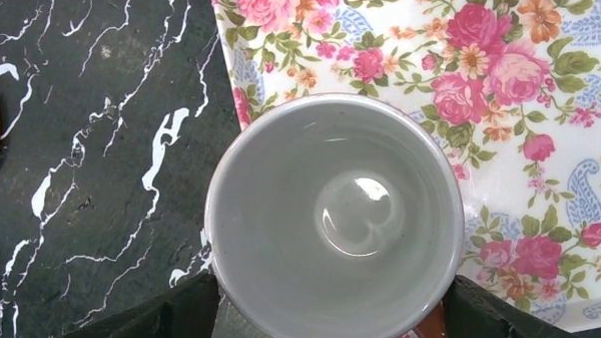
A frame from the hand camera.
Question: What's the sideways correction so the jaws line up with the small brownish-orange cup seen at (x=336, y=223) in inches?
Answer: right by 0.1 inches

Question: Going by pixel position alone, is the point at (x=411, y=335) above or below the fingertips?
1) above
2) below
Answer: 2) below

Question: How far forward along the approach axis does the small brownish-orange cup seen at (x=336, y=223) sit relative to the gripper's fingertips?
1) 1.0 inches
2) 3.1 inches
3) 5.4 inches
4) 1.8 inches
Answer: 1) 1.0 inches

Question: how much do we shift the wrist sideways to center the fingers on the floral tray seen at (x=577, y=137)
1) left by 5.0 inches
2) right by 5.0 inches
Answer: 2) right by 5.0 inches

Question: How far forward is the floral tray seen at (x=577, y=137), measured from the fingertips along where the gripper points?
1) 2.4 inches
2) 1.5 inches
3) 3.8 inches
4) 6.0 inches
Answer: 3) 3.8 inches

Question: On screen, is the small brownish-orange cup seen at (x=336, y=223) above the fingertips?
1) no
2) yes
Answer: 2) yes

